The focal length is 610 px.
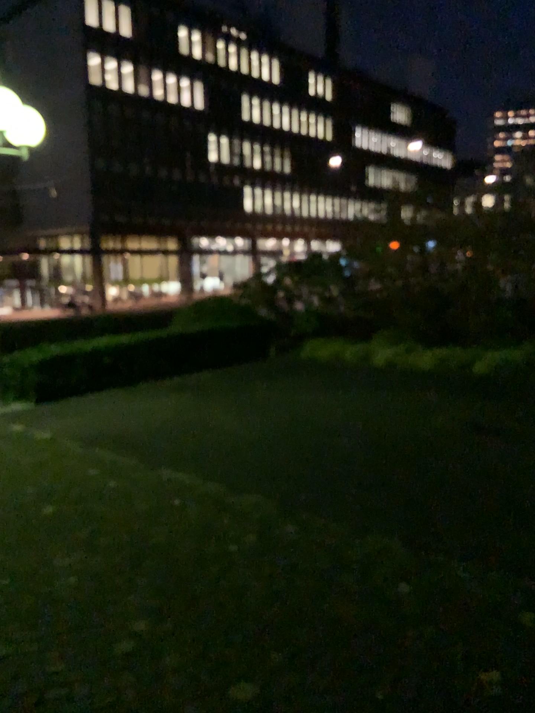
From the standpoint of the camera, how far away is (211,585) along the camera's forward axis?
3.03 meters

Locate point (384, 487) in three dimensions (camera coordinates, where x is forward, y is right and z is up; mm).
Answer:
(4332, 846, -994)

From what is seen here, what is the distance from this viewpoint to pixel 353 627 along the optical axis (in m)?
2.63

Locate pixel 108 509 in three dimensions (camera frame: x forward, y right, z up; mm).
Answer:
(4066, -1059, -1083)

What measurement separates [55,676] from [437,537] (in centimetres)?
215

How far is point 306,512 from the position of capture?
3926 millimetres

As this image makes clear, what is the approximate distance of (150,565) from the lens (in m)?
3.26

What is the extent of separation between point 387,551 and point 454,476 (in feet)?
4.56

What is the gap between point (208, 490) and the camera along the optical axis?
4.39 metres

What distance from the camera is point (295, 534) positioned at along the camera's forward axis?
358cm

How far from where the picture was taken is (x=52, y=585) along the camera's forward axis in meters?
3.07

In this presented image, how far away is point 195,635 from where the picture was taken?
8.57 ft

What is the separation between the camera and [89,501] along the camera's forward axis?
4223 millimetres

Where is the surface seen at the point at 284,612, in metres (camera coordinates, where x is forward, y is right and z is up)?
(2.76, 0.08, -1.20)
